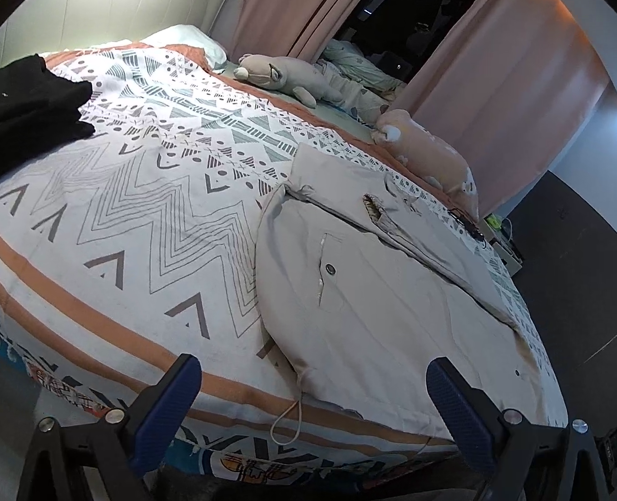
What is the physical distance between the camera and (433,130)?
149.3cm

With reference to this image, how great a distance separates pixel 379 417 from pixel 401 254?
332mm

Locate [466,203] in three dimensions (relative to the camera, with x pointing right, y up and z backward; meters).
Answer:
(0.753, 0.244, -1.180)

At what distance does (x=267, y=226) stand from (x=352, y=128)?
1099 mm

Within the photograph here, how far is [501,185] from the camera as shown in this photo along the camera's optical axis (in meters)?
1.573

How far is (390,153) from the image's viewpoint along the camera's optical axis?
1.112 metres

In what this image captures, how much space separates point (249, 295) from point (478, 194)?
1881 millimetres

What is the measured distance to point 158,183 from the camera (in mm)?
283

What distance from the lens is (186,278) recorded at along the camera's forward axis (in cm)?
21.3

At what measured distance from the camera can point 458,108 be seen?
4.558 feet

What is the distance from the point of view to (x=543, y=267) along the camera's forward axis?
1389mm

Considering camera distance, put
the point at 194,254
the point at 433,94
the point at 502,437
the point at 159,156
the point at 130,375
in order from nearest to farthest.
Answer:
the point at 502,437
the point at 130,375
the point at 194,254
the point at 159,156
the point at 433,94

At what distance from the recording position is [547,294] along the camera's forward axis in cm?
129.5

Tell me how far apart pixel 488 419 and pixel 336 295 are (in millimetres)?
227

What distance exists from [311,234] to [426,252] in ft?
0.873

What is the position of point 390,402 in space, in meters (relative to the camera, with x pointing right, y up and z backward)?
(0.071, -0.129, -0.209)

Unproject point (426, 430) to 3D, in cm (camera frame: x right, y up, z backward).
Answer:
(11.2, -16.6, -20.6)

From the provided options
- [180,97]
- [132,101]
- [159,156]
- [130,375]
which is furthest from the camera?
[180,97]

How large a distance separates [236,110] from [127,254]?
59.6cm

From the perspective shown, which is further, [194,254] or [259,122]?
[259,122]

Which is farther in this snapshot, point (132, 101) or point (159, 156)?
point (132, 101)

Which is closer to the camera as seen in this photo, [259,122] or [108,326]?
[108,326]

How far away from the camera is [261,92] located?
3.142 ft
